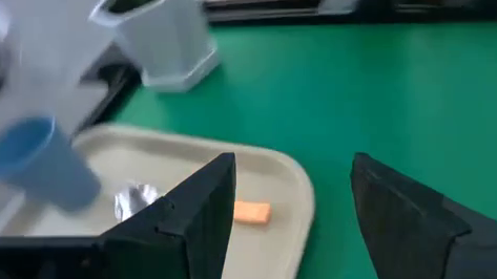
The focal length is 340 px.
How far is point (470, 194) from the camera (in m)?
0.296
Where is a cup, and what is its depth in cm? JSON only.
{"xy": [29, 161], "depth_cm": 33.4}
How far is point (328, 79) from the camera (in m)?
0.445
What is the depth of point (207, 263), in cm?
7.2
